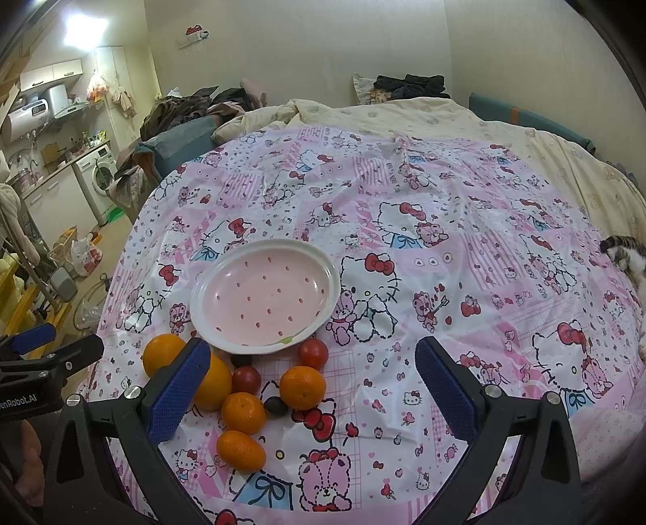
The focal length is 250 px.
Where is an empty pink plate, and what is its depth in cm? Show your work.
Position in the image: (265, 294)
Edges: (192, 324), (336, 269)
Apparent size = √((336 - 192)² + (324 - 269)²) = 154 px
Actual size ≈ 19.6 cm
Depth = focal length × actual size / apparent size = 250 × 19.6 / 154 = 31.8 cm
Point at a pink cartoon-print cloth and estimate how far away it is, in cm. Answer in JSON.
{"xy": [464, 258], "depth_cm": 30.8}
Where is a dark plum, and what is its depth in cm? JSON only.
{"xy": [275, 405], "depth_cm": 20.8}
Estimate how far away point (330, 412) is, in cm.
20.4
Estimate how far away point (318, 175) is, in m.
0.552
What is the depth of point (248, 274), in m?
0.368
